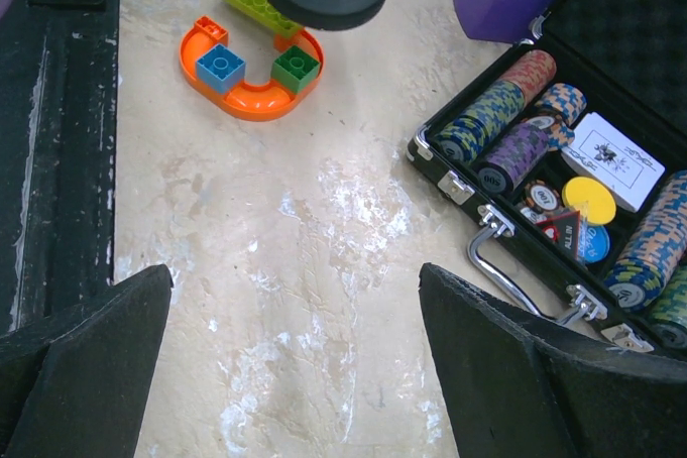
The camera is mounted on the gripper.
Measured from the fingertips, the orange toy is 289 millimetres away.
